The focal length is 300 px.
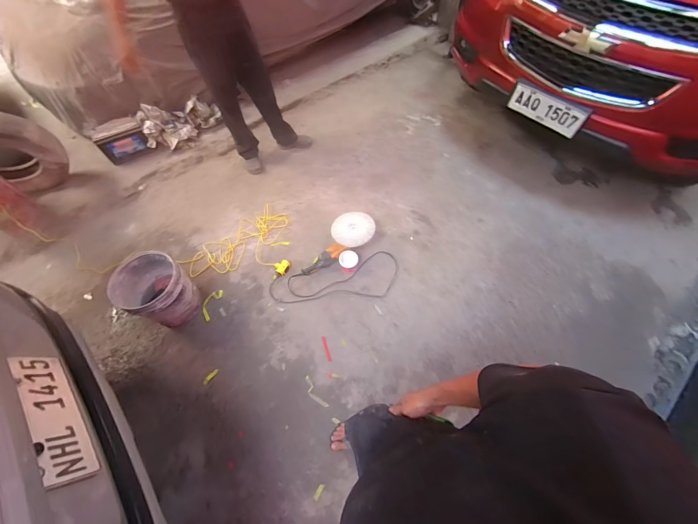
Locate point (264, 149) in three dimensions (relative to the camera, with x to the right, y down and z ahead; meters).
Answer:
(-0.604, -0.804, 2.117)

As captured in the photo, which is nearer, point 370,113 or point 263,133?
point 263,133

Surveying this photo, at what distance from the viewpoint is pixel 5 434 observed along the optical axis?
609 mm

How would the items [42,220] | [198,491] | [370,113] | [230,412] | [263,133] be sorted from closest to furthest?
[198,491] < [230,412] < [42,220] < [263,133] < [370,113]

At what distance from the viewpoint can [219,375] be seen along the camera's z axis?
1.430 metres

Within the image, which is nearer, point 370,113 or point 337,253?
point 337,253

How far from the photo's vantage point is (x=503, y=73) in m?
1.613

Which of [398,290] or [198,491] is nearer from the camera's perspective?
[198,491]

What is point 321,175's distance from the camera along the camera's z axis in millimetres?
2035

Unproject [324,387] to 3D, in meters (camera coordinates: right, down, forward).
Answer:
(-0.115, 0.583, 1.378)

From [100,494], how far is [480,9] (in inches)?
96.74

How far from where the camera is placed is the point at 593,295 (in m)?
1.556

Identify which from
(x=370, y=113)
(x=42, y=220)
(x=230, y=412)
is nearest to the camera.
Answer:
(x=230, y=412)

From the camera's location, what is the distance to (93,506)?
2.209 feet

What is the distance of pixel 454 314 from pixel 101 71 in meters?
2.523

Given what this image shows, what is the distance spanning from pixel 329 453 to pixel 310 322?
0.589m

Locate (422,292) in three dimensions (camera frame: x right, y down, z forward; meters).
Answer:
(0.405, 0.167, 1.626)

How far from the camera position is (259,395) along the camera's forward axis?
4.536 ft

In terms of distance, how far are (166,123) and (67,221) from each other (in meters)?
0.871

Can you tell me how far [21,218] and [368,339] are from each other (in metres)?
1.915

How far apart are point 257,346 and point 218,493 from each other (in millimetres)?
591

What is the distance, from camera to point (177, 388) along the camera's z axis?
138.8 cm

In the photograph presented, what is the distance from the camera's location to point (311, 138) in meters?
2.228
